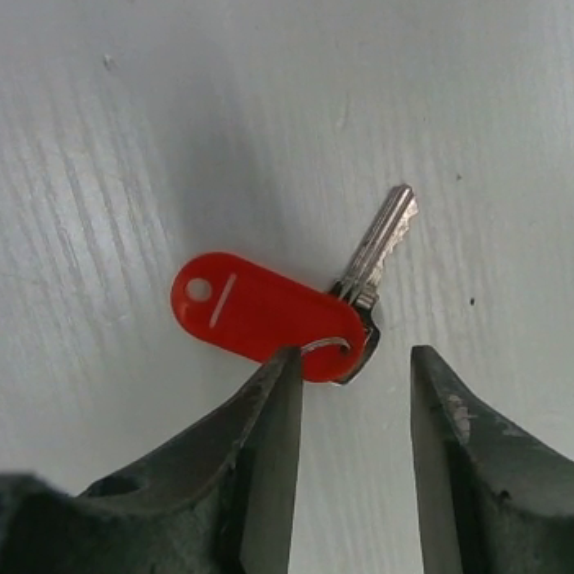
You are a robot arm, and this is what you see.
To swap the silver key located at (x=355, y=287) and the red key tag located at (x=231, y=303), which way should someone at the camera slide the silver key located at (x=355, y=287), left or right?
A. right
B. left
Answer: B
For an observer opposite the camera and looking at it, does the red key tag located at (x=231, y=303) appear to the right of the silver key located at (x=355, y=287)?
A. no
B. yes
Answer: B
